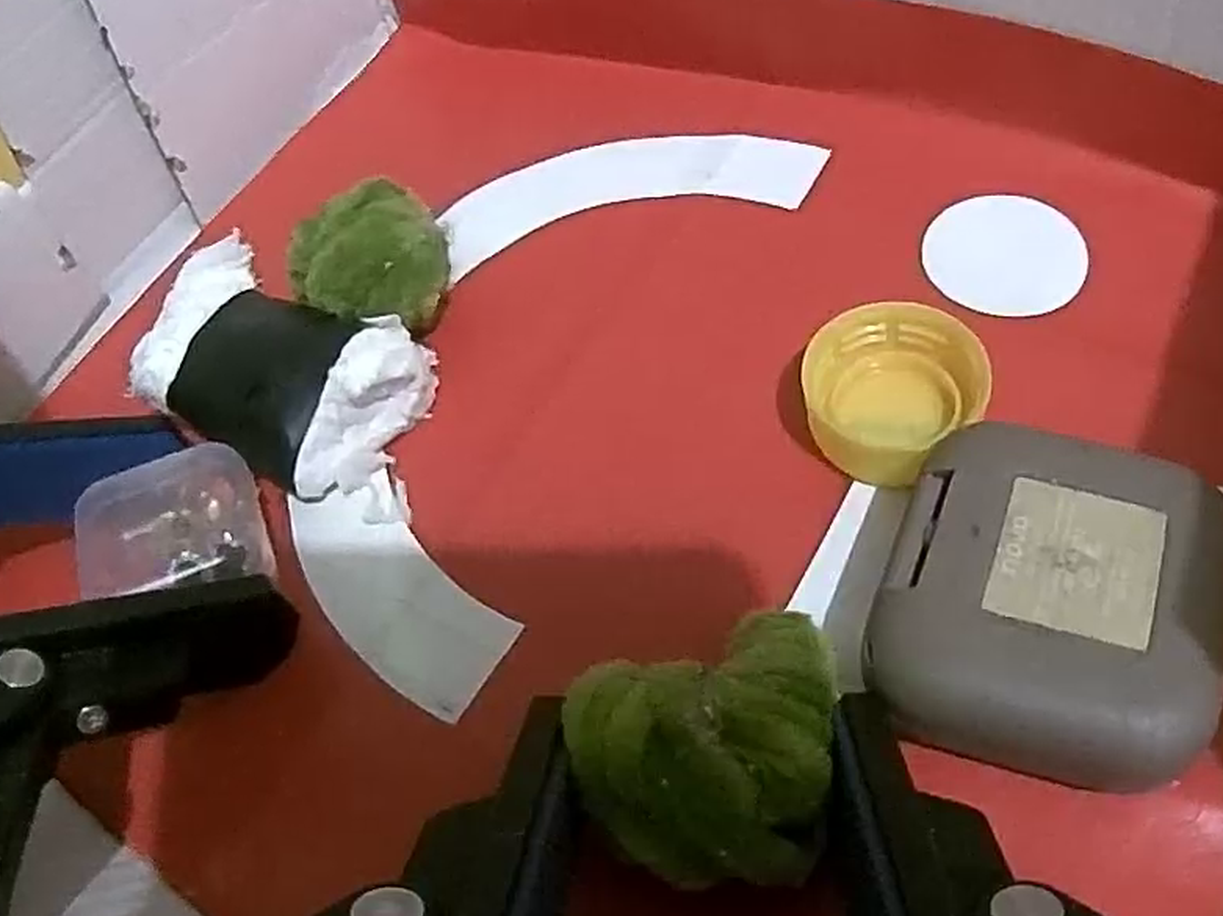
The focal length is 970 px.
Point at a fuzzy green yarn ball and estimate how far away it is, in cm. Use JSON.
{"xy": [700, 764], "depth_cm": 10.2}
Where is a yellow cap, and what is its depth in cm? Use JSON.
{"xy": [891, 376], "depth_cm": 15.7}
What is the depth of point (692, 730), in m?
0.103
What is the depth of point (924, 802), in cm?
9.5
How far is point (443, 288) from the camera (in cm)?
18.9
